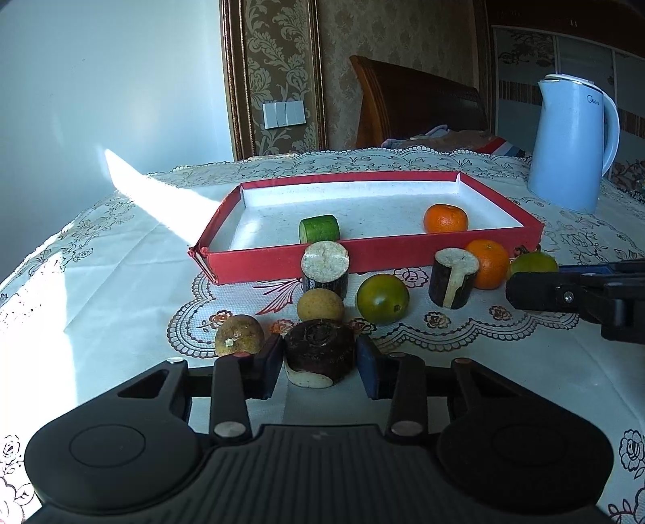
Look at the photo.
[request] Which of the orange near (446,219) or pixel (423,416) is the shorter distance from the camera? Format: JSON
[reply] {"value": "pixel (423,416)"}
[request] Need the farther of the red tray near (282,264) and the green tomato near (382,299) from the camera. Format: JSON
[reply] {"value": "red tray"}
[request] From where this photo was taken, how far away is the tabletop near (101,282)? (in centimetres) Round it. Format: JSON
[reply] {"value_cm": 25}
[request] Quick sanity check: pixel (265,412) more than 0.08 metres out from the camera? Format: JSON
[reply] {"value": true}
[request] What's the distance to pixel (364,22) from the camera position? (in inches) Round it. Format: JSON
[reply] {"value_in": 42}
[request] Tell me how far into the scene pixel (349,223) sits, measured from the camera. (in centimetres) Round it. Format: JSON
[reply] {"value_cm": 32}
